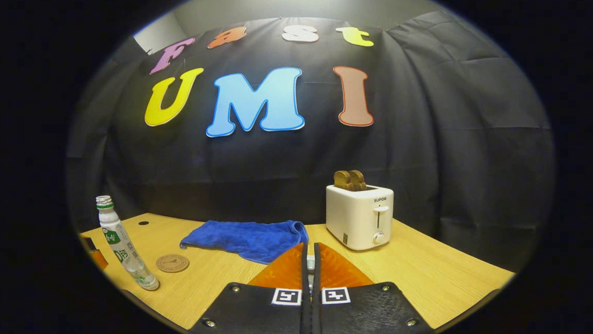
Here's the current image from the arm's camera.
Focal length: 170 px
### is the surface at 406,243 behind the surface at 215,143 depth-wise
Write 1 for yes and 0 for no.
0

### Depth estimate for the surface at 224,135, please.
53.7 centimetres

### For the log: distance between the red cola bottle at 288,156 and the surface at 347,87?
I don't see a red cola bottle.

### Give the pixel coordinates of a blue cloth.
246,239

